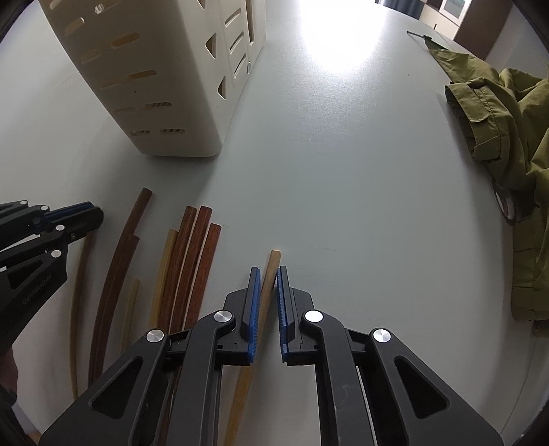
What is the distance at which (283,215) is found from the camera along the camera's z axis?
137 mm

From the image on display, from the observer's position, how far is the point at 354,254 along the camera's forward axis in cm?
12.9

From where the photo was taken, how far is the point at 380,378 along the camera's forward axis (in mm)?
50

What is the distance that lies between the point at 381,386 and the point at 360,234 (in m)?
0.10

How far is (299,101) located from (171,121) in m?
0.11

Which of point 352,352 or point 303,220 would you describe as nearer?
point 352,352

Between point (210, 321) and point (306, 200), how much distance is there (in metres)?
0.10

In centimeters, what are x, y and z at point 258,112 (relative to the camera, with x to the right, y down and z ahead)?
(-1.3, -9.2, 16.5)

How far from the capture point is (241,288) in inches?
4.84

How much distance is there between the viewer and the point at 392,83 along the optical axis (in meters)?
0.19

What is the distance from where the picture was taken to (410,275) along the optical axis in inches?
4.91

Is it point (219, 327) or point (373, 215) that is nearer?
point (219, 327)

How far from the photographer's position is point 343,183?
144 millimetres

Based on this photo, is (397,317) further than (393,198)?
No

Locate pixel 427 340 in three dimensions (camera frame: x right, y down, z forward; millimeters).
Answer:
(109, 83, 110)

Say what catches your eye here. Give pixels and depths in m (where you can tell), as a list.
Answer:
- brown sticks (192, 247): 0.126 m
- jacket (513, 134)
- tan stick (272, 264): 0.127 m

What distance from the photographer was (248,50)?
0.15m

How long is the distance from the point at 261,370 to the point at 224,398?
0.03 m
